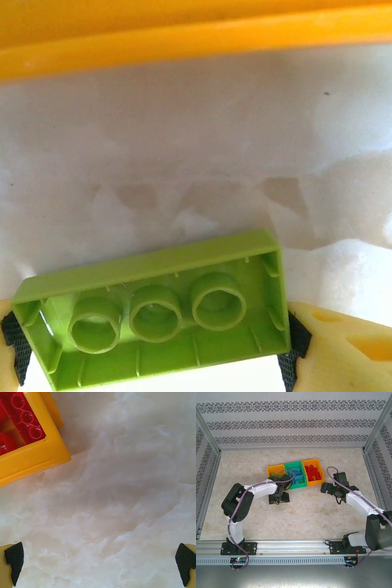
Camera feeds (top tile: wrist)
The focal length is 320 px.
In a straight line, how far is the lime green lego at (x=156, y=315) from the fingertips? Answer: 1.1 cm
